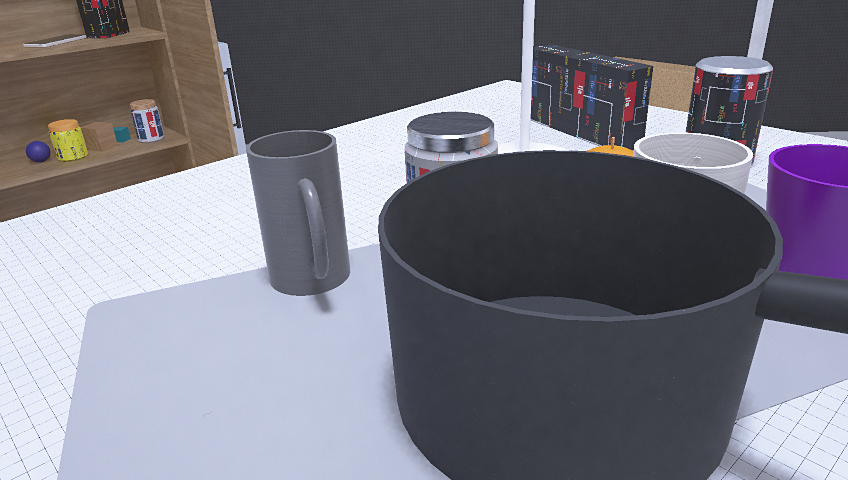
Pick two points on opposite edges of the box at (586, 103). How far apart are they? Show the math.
Actual size: about 10.3 cm
Opposite edges: (579, 138), (596, 54)
Size in pixels = sqrt((596 - 579)^2 + (138 - 54)^2) = 86 px
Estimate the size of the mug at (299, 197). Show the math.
Actual size: about 12.9 cm
Opposite edges: (288, 131), (317, 293)
Size in pixels = sqrt((317 - 288)^2 + (293 - 131)^2) = 165 px
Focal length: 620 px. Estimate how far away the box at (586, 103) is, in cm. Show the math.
Depth = focal length * actual size / size in pixels = 620 * 10.3 / 86 = 74.3 cm
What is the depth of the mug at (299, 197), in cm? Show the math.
Depth = focal length * actual size / size in pixels = 620 * 12.9 / 165 = 48.5 cm
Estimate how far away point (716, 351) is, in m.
0.26
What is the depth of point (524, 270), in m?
0.45
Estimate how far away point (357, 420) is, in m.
0.36
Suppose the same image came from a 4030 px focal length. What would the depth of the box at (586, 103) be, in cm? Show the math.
Depth = focal length * actual size / size in pixels = 4030 * 10.3 / 86 = 482.7 cm
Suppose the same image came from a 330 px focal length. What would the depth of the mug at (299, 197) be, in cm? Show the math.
Depth = focal length * actual size / size in pixels = 330 * 12.9 / 165 = 25.8 cm
